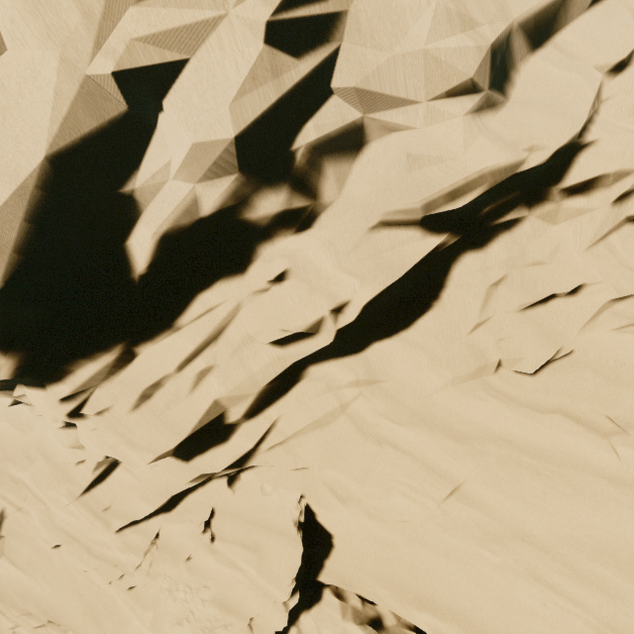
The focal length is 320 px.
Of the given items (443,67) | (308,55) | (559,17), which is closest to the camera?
(308,55)

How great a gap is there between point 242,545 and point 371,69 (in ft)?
40.2

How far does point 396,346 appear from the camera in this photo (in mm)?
8477

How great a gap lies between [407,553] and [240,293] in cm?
800

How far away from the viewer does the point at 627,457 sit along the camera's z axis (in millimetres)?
7605

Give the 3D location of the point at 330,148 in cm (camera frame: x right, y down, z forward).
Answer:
(23, -293, 550)

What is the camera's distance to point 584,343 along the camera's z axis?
8.19 m

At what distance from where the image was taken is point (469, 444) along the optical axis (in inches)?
335

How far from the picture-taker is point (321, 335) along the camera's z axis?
7.35 metres

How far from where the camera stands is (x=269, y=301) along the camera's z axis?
7.04 metres

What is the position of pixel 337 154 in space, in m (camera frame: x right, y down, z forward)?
(0.36, -2.89, 5.62)

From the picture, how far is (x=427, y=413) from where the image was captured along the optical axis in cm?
872

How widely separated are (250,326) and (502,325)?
6.34 m

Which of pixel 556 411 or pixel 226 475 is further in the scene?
pixel 226 475

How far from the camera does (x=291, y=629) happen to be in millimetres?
9023

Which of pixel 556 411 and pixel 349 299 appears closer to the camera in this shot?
pixel 349 299

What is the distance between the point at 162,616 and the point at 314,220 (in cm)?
1246

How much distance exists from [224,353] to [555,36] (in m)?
9.27

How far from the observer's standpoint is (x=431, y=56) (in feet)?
15.7

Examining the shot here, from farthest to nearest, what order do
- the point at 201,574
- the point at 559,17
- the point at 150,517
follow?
1. the point at 150,517
2. the point at 201,574
3. the point at 559,17

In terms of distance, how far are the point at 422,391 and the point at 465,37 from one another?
7.45 metres

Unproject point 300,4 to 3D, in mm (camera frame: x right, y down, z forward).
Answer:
(-215, -4117, 4176)

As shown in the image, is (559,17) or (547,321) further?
(547,321)
